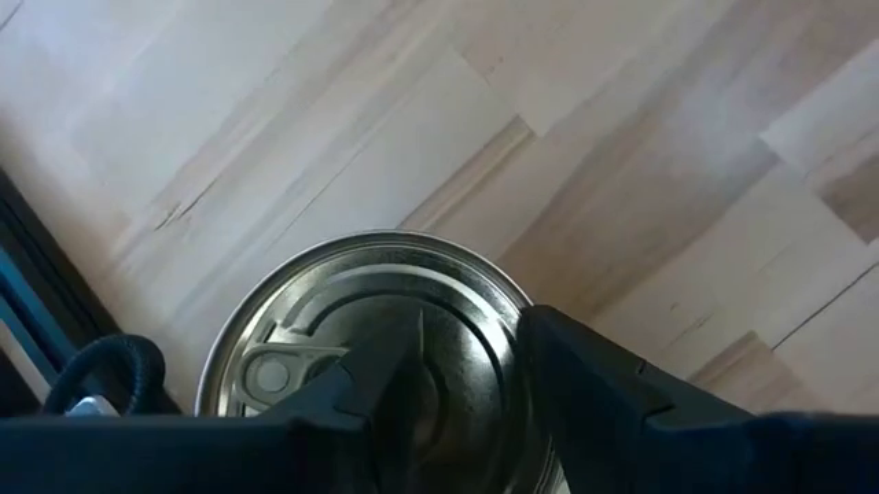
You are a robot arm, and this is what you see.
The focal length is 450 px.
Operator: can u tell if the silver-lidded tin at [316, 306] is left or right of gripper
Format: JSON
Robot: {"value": "left"}
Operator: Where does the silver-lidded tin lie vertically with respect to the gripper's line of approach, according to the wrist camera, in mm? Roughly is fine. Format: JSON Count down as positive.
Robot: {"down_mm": -4}
